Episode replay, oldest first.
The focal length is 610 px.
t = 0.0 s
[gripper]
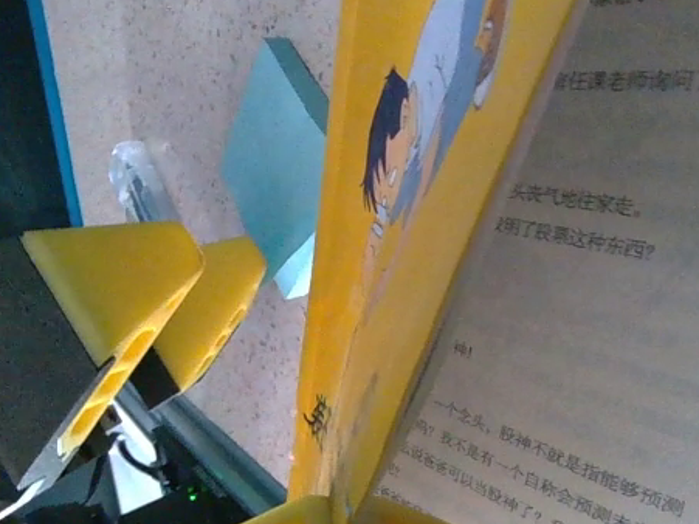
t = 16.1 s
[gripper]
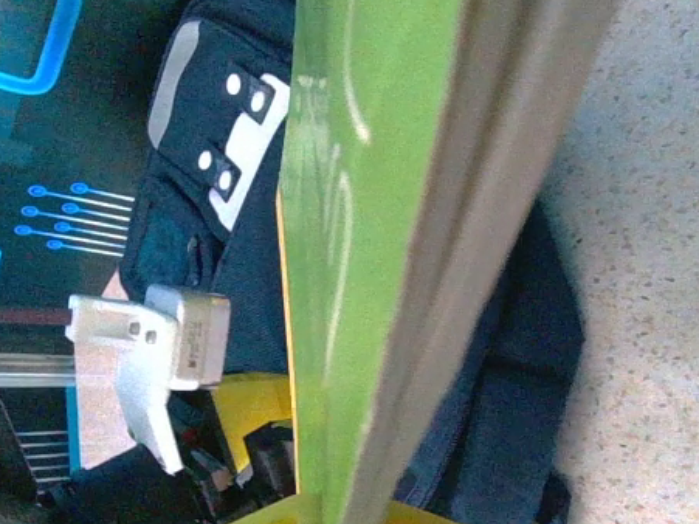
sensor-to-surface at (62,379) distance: 95 cm
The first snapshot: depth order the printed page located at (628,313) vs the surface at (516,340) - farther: the surface at (516,340)
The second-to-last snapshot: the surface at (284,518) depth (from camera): 8 cm
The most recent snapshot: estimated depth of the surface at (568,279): 28 cm
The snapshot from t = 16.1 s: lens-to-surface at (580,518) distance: 25 cm
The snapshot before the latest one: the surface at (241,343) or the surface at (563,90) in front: the surface at (563,90)
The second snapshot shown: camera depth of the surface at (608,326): 26 cm
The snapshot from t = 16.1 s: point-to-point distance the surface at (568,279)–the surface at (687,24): 11 cm
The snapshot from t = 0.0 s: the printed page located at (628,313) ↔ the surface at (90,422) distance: 14 cm
